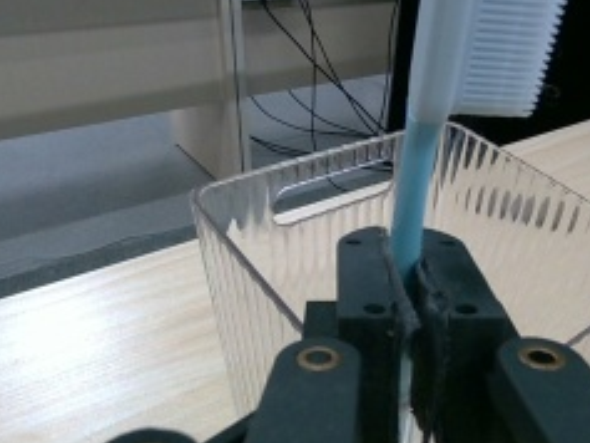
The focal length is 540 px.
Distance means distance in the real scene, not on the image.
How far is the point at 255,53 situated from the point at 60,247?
28.87 inches

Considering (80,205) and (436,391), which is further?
(80,205)

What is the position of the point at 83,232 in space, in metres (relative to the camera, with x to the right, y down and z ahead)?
(-0.581, 0.032, 1.561)

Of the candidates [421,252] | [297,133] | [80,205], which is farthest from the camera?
[297,133]

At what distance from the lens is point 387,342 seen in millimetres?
78

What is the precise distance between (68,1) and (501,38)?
132.0 centimetres

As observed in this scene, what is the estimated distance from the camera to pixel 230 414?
0.727ft

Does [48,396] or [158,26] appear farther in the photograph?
[158,26]

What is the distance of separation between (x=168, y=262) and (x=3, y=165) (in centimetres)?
185.8

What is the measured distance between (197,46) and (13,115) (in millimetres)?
453

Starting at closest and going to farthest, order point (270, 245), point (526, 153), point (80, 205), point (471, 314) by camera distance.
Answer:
point (471, 314) → point (270, 245) → point (526, 153) → point (80, 205)

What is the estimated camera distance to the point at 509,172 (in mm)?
184

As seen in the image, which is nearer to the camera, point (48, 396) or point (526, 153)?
point (48, 396)

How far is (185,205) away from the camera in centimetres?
168.0

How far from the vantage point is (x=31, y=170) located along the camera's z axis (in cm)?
189.9

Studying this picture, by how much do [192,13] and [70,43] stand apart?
0.29 metres

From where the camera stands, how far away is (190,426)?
0.22 metres

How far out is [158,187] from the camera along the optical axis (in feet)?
5.84

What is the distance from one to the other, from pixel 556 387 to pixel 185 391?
0.641 ft

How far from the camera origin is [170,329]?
265mm

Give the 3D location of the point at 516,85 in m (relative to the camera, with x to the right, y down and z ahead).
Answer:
(0.035, -0.022, 0.083)

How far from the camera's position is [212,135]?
170.9 cm

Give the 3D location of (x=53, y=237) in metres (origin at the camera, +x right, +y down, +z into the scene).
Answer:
(-0.652, 0.045, 1.538)
